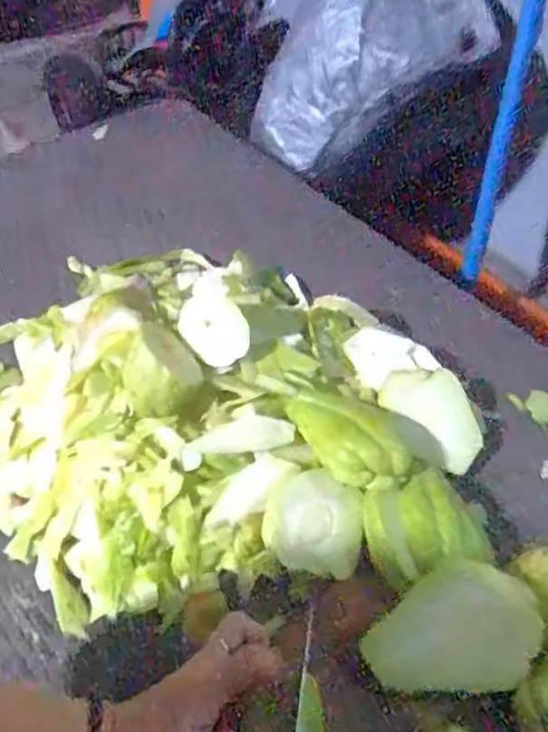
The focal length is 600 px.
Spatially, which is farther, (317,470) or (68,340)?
(68,340)

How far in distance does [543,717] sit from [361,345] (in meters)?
0.373

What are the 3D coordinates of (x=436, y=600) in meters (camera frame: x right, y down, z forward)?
(0.128, 0.185, 0.478)

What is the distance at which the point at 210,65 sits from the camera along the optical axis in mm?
1157

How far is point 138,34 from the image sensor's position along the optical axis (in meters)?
1.131

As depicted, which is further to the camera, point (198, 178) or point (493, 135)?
point (198, 178)

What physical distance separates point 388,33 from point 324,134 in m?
0.180

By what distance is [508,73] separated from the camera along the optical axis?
937mm

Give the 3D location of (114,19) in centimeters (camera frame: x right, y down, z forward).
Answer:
(-28.9, -62.9, 107.5)

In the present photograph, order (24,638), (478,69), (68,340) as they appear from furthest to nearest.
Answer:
(478,69) → (68,340) → (24,638)

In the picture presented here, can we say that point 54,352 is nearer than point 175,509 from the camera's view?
No

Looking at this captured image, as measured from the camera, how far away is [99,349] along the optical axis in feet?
1.917

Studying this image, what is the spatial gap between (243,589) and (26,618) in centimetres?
18.5

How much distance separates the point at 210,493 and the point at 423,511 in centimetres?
19.1

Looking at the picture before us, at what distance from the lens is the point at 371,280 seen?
1.180 m

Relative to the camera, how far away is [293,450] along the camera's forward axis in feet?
1.910

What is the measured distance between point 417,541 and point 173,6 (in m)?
1.020

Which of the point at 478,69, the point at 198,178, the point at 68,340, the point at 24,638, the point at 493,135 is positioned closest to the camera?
the point at 24,638

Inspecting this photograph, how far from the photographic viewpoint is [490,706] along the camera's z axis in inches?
17.16

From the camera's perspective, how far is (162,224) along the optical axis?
1.218 metres

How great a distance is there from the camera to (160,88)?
1109 mm

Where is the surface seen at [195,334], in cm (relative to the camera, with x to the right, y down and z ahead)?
(-7.6, -3.1, 58.3)

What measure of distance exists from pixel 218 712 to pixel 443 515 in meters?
0.247
